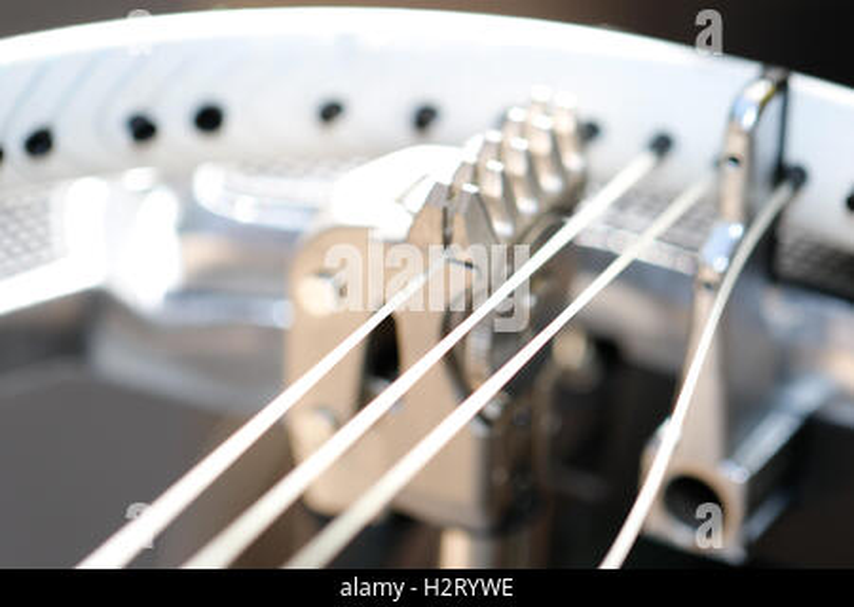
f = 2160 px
Query: How wide do my fingers need to spread to hold the chrome metal part near 737,359?
Result: 0.8in
Query: Distance of the chrome metal part near 737,359 from the lens?
Result: 12.3in
